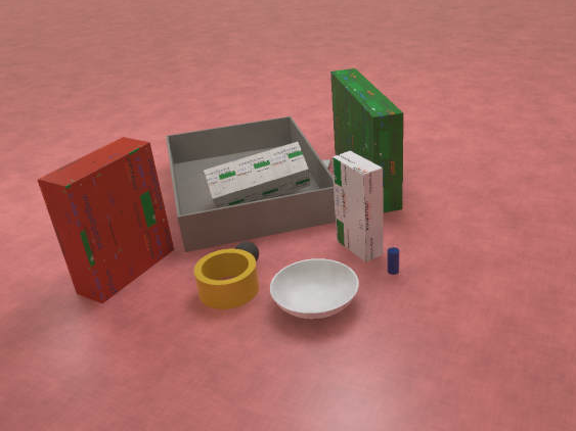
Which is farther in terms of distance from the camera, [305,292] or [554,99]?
[554,99]

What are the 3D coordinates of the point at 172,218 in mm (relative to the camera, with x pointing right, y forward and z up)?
(-232, 1186, -5)

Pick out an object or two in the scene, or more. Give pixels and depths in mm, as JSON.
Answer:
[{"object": "box", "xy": [259, 176], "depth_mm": 1130}, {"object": "bowl", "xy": [314, 288], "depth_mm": 936}, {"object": "cylinder", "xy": [393, 260], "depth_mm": 940}]

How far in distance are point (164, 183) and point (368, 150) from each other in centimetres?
49.4

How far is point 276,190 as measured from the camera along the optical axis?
45.77 inches

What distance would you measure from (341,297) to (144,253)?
13.90 inches

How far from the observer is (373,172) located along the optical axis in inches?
36.02

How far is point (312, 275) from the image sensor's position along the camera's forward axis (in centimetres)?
95.0

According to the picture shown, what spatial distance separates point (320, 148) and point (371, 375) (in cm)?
75.5

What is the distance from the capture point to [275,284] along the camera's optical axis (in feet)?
3.002

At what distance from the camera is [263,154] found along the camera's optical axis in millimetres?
1151

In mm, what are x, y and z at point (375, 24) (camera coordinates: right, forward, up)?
(386, 2530, 843)

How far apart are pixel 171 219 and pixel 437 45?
1413 millimetres

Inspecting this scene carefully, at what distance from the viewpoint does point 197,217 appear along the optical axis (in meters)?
1.042

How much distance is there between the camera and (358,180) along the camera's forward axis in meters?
0.924

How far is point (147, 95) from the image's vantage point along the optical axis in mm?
1893

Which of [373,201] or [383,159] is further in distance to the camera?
[383,159]

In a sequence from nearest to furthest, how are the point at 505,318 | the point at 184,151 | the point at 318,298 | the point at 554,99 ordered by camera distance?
the point at 505,318 < the point at 318,298 < the point at 184,151 < the point at 554,99
